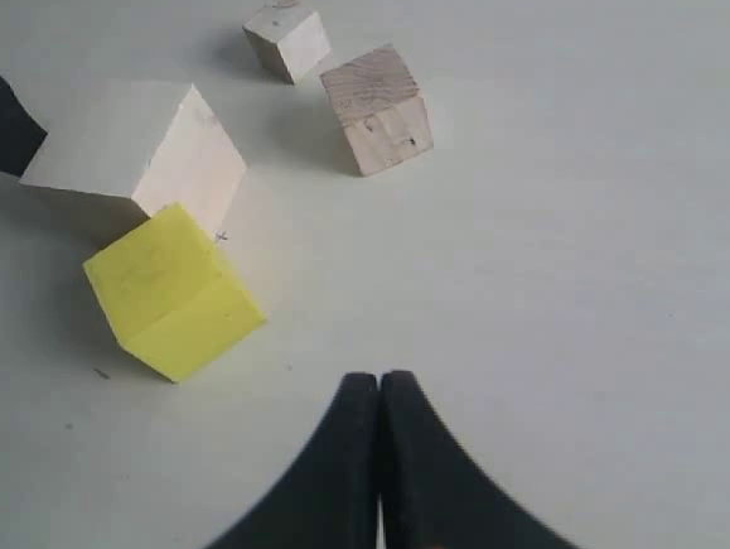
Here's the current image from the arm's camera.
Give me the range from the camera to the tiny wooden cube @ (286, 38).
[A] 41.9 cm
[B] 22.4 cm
[A]
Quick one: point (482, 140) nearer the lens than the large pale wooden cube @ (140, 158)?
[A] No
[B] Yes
[A]
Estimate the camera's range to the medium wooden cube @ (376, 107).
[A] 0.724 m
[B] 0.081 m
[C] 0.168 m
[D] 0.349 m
[D]
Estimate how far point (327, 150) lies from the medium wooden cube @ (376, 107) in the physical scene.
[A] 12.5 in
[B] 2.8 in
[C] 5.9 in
[B]
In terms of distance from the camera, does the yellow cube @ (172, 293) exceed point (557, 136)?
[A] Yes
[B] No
[B]
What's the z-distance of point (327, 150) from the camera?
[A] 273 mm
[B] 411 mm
[B]
